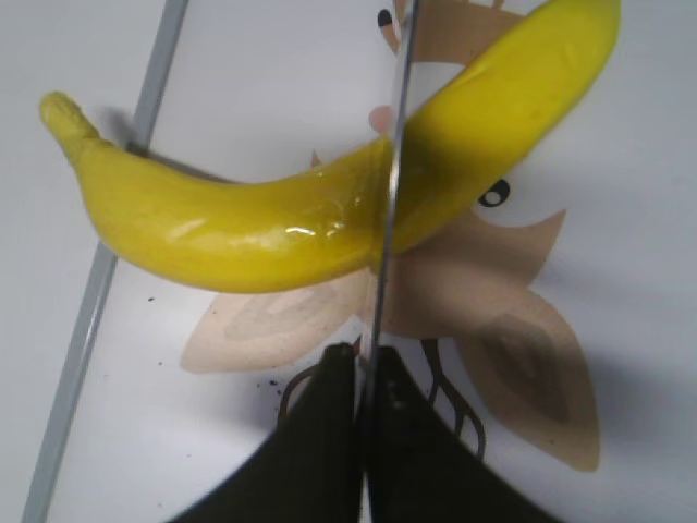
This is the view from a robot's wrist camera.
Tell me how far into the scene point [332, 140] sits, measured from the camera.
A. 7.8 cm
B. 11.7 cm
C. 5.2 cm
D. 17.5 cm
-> D
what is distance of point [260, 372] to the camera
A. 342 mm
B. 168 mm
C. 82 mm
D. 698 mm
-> B
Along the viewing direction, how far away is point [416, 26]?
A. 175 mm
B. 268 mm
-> A
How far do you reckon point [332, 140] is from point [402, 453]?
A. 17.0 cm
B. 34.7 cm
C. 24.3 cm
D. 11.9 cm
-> D
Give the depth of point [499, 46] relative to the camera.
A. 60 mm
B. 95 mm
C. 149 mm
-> C
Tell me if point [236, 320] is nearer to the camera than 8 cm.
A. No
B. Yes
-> A
